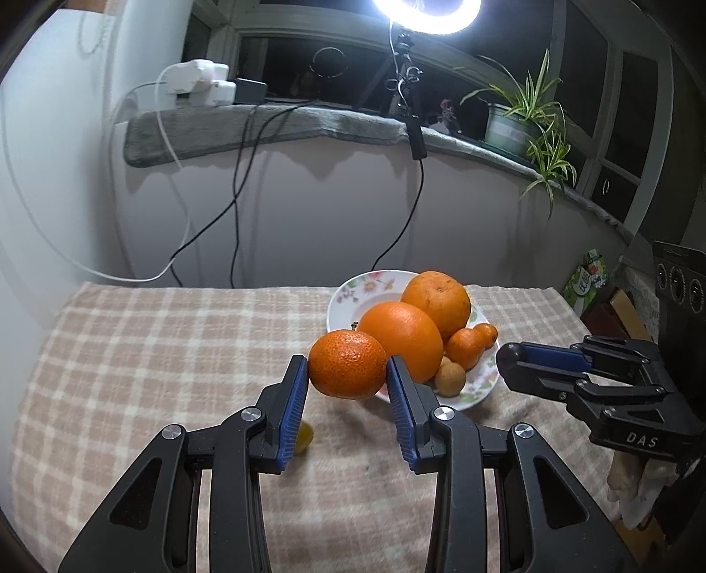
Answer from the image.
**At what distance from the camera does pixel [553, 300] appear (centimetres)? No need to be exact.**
40 cm

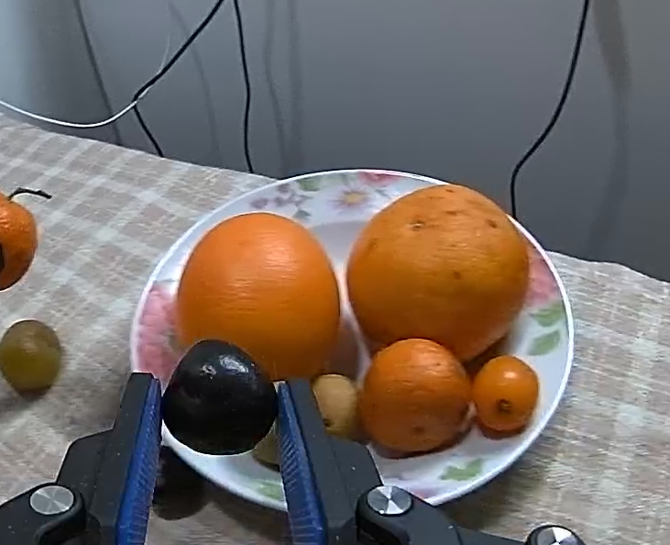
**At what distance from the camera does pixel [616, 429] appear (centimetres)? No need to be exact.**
21 cm

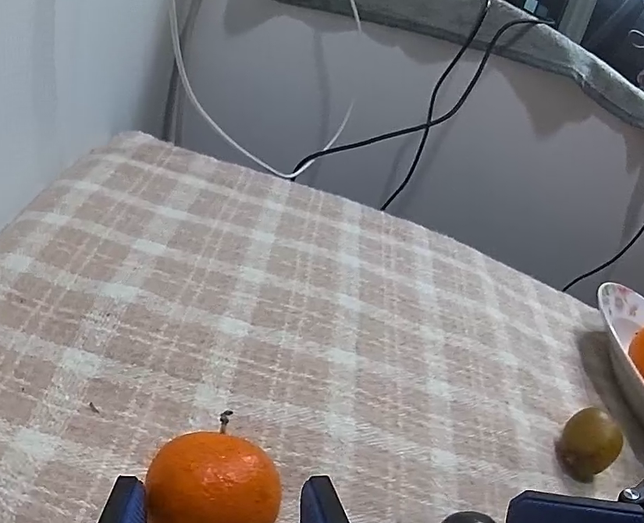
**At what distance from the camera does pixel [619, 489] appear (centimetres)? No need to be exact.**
20 cm

